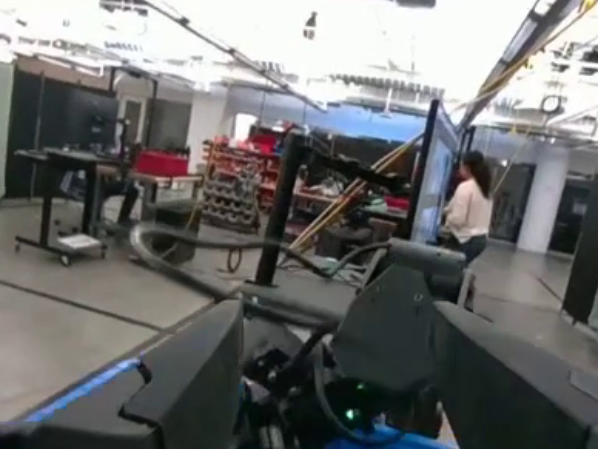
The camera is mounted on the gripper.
Q: Along the camera's optical axis, how much farther is the person at 470,205 than the spot at pixel 355,400 in m?
A: 3.097 metres.
Q: Range to the spot at pixel 503,406 in m?
A: 0.075 metres.
Q: Depth reading at the spot at pixel 122,408 in m?
A: 0.060 metres.
Q: Tell me which of the spot at pixel 288,386 and the spot at pixel 456,317 is more distant from the lens.
A: The spot at pixel 288,386.
Q: Is the spot at pixel 507,438 more in the foreground than the spot at pixel 443,352?
A: Yes.
Q: Give an estimate of the distance between the person at 470,205 and the spot at pixel 288,386. Answer in m.
A: 3.306 metres.
